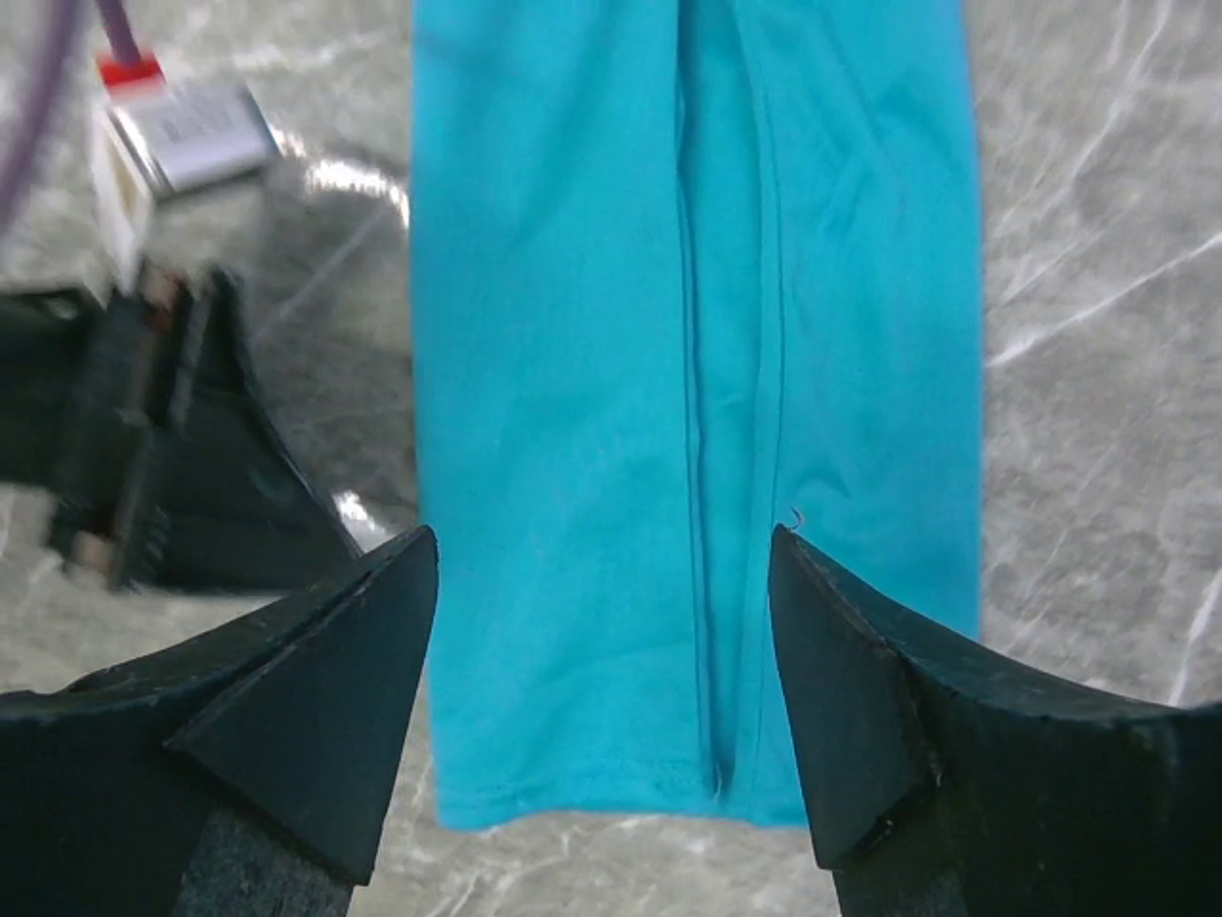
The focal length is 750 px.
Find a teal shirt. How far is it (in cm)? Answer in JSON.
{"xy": [697, 211], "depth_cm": 29.6}
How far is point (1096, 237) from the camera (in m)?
0.30
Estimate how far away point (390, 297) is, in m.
0.31
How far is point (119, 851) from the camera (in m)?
0.06
